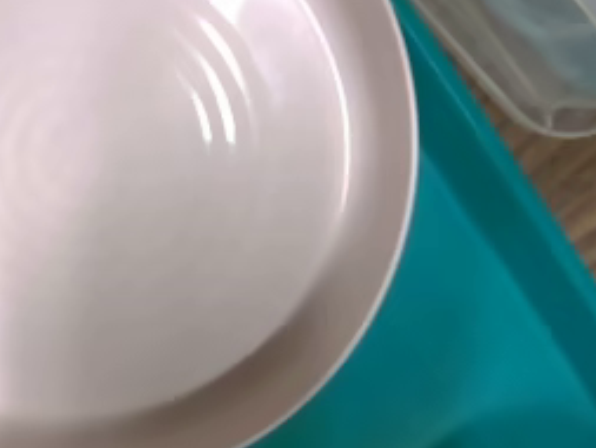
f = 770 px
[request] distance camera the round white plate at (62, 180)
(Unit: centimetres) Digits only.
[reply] 21.0
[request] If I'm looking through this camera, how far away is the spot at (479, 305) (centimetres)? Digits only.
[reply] 23.4
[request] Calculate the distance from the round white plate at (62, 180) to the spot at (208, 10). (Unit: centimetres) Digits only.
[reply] 6.1
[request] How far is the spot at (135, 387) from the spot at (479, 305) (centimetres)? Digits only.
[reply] 10.6
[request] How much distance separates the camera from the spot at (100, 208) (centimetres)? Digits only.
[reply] 21.2
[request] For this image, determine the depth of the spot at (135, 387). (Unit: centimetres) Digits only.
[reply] 21.8
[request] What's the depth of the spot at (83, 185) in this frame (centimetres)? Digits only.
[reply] 21.1
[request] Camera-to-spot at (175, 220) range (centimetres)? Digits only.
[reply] 21.5
